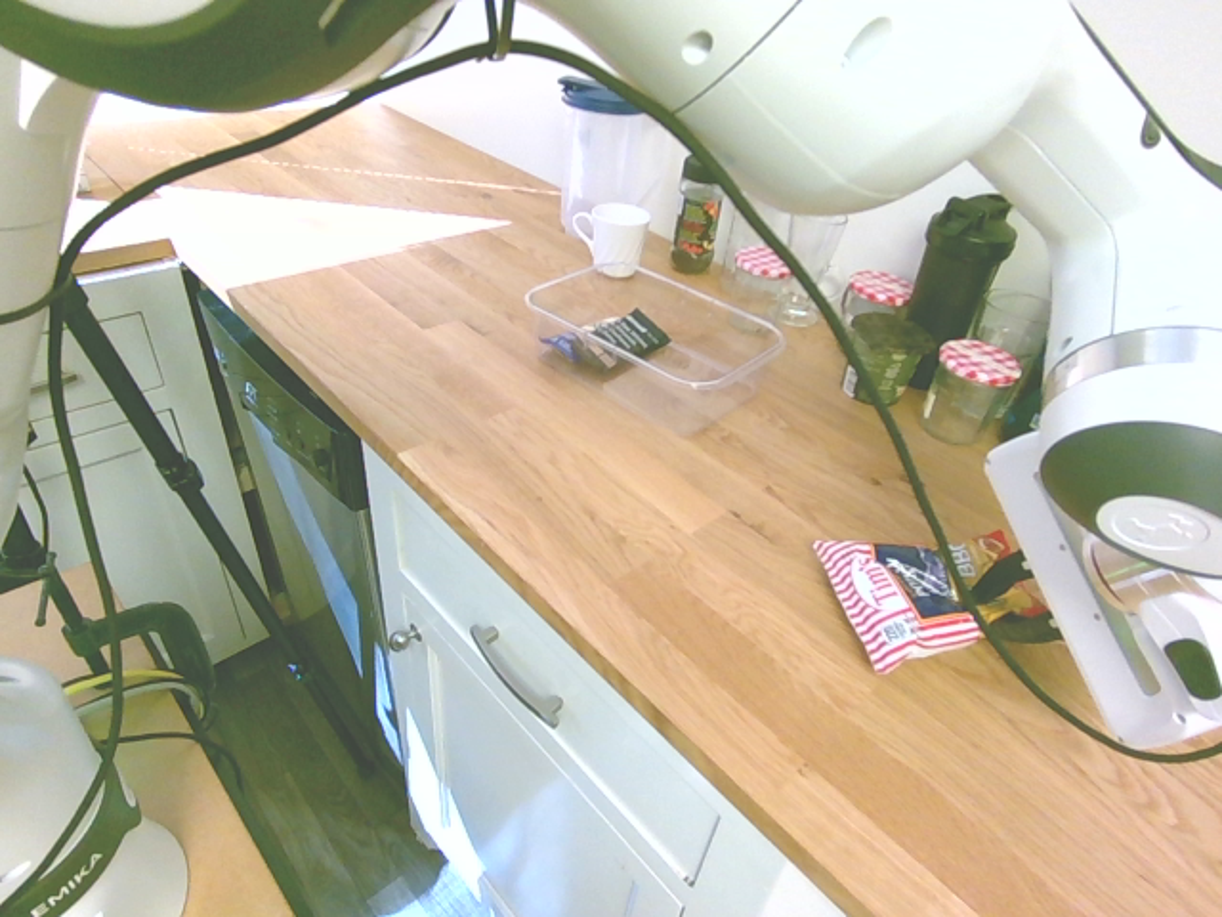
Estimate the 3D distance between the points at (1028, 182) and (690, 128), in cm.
19.3
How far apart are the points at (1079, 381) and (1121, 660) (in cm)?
21.3
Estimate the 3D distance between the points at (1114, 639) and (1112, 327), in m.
0.216
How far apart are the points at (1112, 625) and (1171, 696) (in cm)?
4.5
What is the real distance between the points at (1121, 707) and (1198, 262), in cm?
26.6
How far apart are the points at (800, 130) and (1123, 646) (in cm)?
38.9
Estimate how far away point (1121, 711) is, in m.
0.435
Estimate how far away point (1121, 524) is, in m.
0.312
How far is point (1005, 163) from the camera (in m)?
0.318
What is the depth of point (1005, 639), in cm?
52.6
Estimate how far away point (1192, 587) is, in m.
0.362
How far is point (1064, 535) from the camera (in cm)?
45.4
